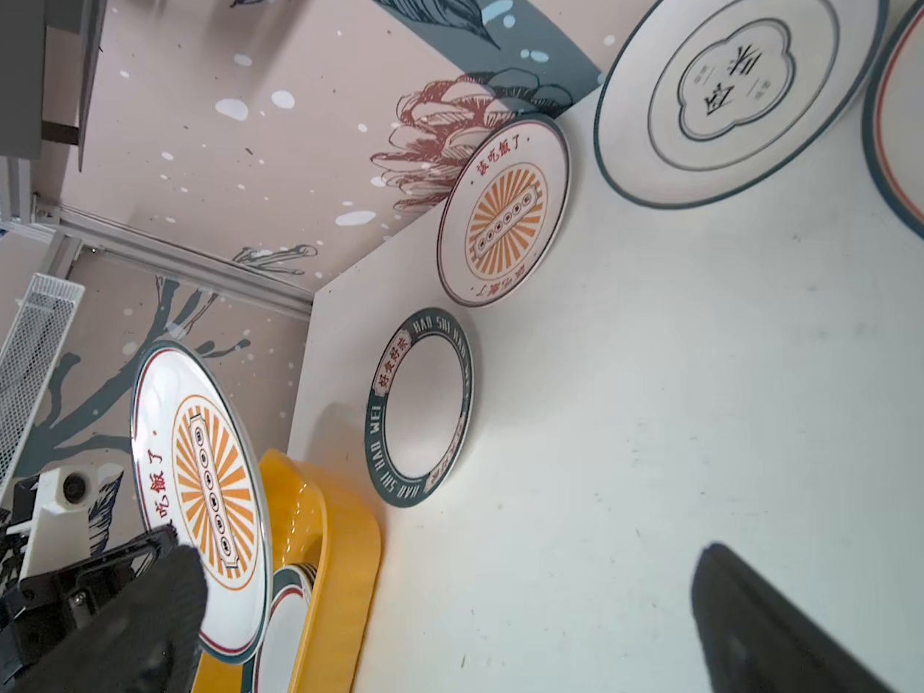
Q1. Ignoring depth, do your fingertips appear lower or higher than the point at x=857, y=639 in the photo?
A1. higher

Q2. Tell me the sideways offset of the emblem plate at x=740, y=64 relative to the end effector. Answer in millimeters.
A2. 192 millimeters right

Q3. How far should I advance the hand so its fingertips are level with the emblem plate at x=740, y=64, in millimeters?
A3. 282 millimeters

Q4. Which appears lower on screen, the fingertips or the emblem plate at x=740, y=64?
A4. the fingertips

